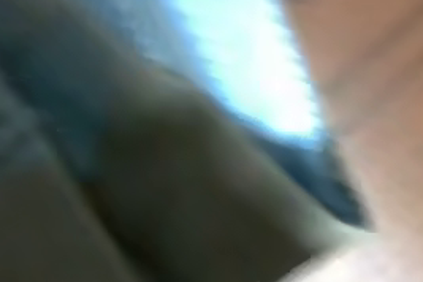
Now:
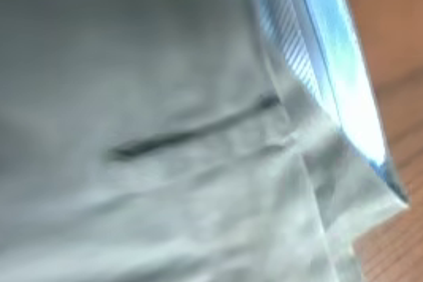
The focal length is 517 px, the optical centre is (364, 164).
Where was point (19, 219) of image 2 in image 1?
out of view
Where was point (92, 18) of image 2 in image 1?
out of view
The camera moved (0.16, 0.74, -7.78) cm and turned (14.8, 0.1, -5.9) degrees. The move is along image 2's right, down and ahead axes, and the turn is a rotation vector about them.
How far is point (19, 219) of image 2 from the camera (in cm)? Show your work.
Match in image 1: out of view, so can't triangulate
Depth ≈ 14.0 cm
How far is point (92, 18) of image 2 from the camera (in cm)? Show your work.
Match in image 1: out of view, so can't triangulate
Depth ≈ 13.8 cm
